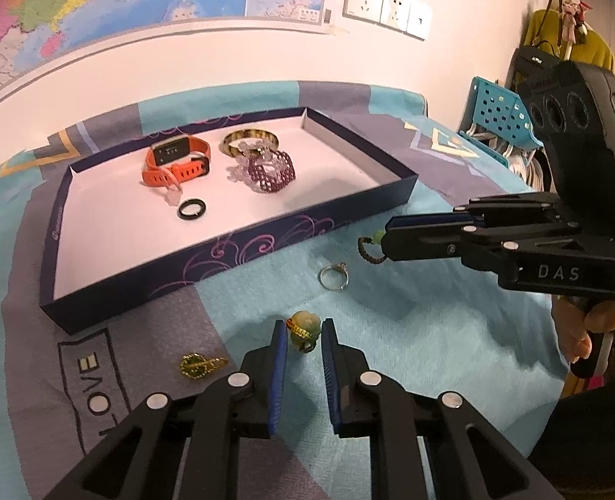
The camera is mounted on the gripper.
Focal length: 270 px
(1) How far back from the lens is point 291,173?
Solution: Close to 23.6 cm.
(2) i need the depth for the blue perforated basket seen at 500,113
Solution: 61.0 cm, roughly.
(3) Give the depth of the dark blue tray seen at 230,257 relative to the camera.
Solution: I'd say 15.5 cm.
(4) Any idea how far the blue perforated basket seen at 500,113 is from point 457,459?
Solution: They're about 95.1 cm apart.
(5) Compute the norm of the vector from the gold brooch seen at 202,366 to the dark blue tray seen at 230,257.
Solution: Straight line: 6.6 cm.
